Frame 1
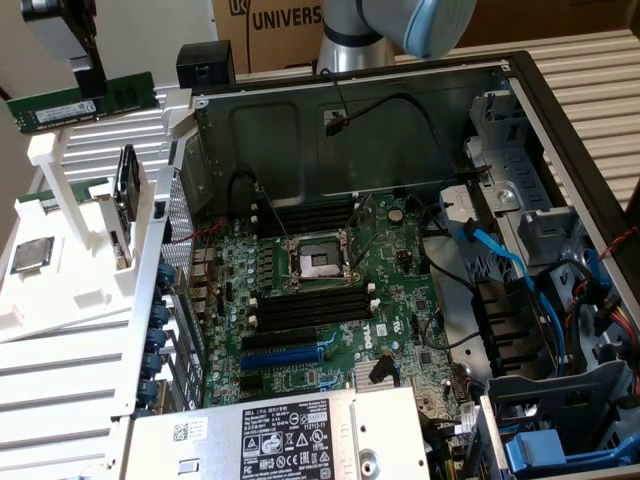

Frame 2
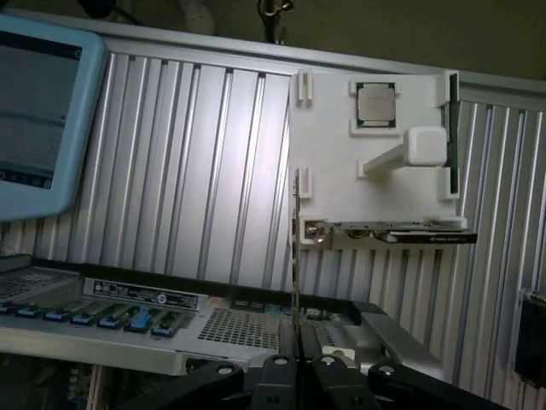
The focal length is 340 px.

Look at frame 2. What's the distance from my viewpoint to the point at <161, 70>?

about 16.0 inches

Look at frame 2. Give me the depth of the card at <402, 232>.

about 12.6 inches

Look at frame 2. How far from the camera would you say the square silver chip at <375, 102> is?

about 15.1 inches

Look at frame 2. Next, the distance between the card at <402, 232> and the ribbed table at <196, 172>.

about 9.4 inches

